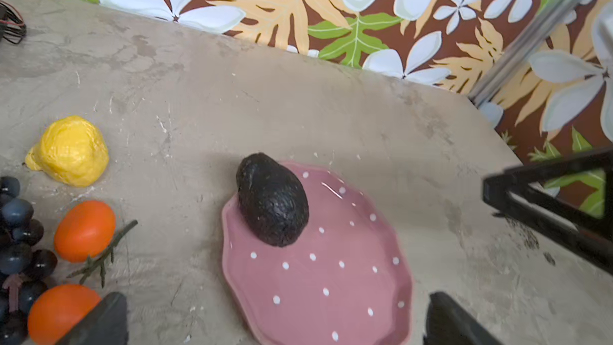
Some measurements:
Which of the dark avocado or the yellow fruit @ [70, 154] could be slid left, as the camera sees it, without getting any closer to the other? The yellow fruit.
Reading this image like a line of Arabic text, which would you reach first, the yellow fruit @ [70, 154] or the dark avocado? The dark avocado.
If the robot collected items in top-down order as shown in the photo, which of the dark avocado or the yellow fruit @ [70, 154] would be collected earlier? The yellow fruit.
